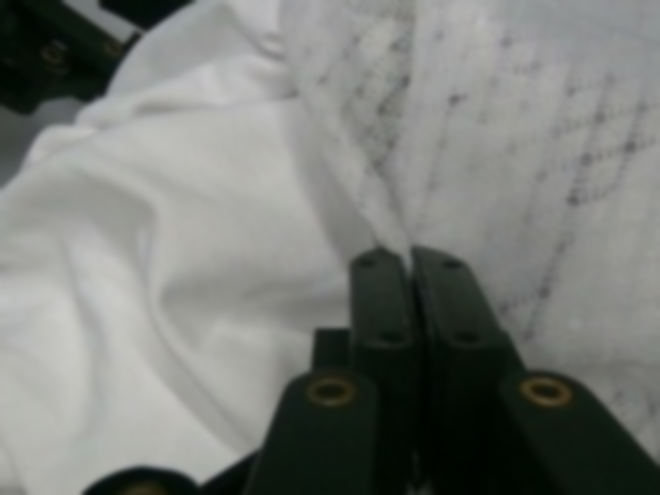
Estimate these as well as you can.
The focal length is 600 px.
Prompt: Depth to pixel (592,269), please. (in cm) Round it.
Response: Roughly 10 centimeters

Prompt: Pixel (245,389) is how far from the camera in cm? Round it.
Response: Roughly 11 centimeters

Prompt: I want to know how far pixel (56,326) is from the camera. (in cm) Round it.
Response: Roughly 13 centimeters

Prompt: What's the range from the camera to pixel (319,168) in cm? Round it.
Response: Roughly 12 centimeters

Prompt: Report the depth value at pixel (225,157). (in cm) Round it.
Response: Roughly 12 centimeters

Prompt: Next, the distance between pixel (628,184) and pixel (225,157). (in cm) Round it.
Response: Roughly 8 centimeters

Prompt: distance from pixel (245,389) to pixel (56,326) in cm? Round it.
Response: Roughly 5 centimeters

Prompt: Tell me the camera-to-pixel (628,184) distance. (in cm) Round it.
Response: Roughly 10 centimeters

